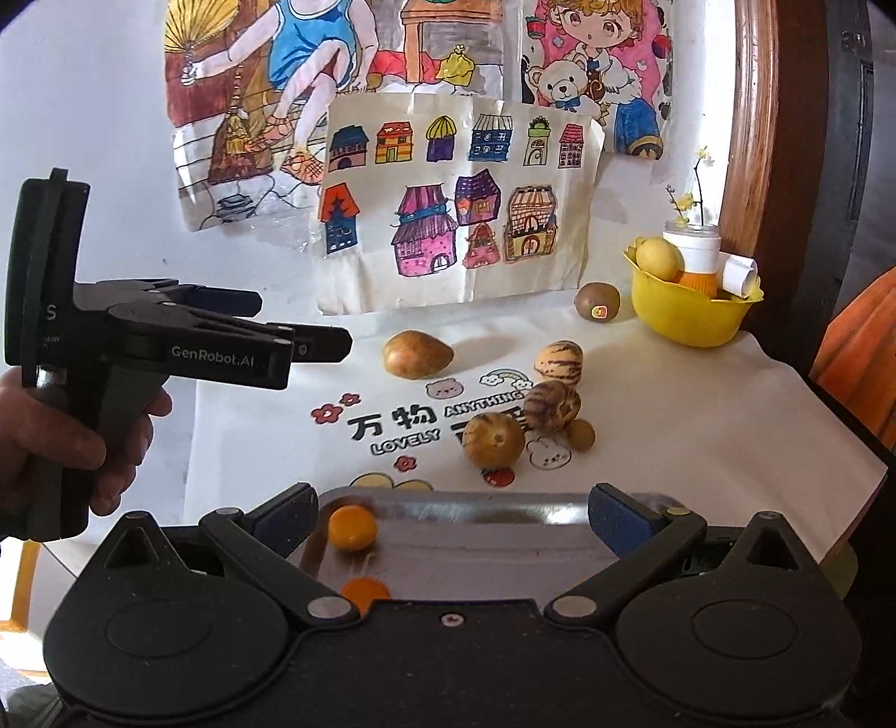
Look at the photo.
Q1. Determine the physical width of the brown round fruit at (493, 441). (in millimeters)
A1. 52

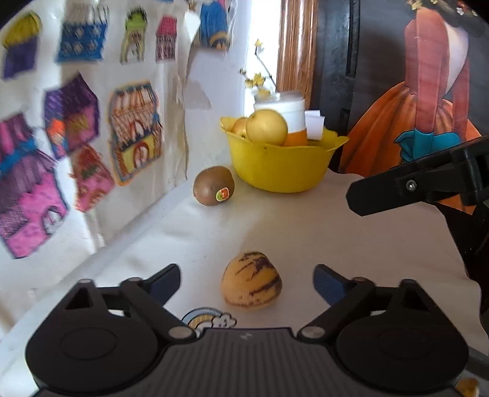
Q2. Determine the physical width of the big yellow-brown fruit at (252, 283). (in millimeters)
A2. 50

